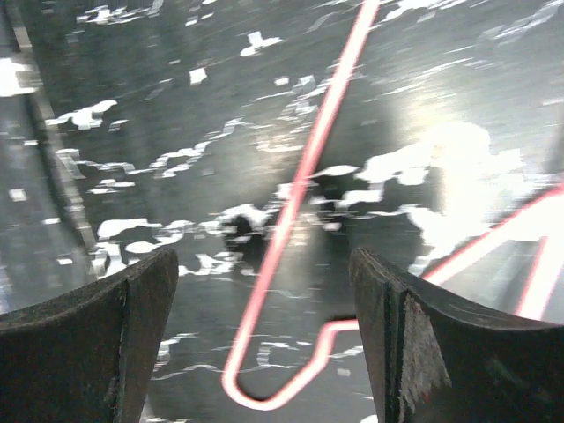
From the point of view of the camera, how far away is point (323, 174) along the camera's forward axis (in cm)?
16.5

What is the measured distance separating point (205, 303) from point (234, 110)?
0.107m

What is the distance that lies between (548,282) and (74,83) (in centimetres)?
25.6

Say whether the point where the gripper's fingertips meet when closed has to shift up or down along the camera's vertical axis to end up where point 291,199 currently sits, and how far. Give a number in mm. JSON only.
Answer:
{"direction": "up", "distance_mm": 24}

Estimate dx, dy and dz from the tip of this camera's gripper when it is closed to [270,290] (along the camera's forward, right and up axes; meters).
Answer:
(0.035, 0.001, -0.023)

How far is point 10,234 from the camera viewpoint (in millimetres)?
226

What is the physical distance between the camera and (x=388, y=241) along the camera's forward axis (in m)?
0.164

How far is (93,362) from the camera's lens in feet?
0.255

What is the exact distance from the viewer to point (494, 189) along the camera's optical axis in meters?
0.148

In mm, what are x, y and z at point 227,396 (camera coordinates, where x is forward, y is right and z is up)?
(207, -33, -109)

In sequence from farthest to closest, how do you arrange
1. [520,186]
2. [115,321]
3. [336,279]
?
1. [336,279]
2. [520,186]
3. [115,321]

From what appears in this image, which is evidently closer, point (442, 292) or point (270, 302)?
point (442, 292)

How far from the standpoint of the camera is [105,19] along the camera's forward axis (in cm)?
17.7

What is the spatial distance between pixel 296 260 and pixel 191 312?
7.2cm

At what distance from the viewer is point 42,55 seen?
0.190 metres

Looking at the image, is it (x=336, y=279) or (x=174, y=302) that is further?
(x=174, y=302)

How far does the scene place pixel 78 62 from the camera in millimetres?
186

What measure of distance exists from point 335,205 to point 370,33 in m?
0.077

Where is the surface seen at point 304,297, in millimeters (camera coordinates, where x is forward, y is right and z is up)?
(181, 11, -43)

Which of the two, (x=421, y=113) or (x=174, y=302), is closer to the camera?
(x=421, y=113)

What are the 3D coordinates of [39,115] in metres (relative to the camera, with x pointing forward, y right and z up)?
(0.202, -0.144, 0.058)

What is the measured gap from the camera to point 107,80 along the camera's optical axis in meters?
0.183

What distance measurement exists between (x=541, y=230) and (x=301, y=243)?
10.5 cm

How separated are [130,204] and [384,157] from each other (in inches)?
5.48

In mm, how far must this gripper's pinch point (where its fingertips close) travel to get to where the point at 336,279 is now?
46

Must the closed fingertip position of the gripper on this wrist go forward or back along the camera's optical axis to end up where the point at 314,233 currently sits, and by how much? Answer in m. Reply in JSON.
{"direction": "forward", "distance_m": 0.023}

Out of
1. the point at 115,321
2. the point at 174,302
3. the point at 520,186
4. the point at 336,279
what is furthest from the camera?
the point at 174,302
